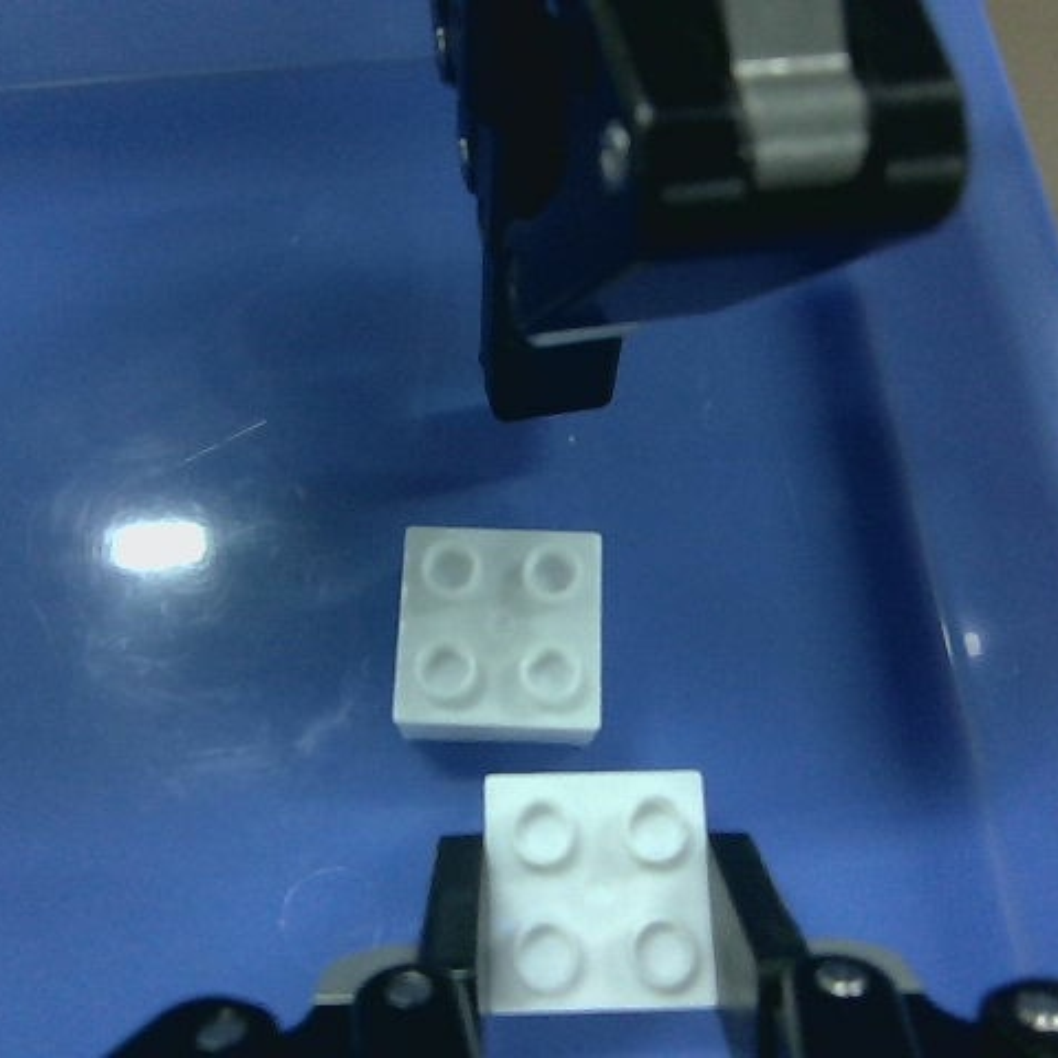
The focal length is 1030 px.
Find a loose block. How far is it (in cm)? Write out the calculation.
Pixel: (499, 633)
Opposite edges: (397, 633), (599, 637)
Size in the image = sqrt((599 - 397)**2 + (637 - 633)**2) = 202 px
Physical size ~ 3.2 cm
Depth = focal length * physical size / size in the image = 1030 * 3.2 / 202 = 16.3 cm
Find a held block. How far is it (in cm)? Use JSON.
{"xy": [598, 887], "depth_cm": 14.2}
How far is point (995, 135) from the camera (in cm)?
17.9
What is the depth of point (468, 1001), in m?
0.117
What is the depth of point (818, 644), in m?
0.181
